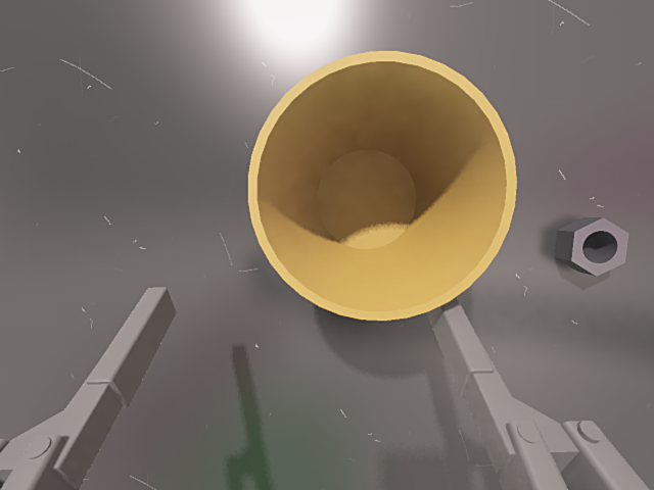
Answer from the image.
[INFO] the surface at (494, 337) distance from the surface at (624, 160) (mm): 115
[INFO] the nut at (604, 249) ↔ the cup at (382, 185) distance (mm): 120
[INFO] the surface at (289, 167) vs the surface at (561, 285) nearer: surface at (289, 167)
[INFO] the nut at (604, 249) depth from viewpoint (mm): 166
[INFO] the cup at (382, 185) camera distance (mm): 172
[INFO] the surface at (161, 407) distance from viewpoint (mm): 199
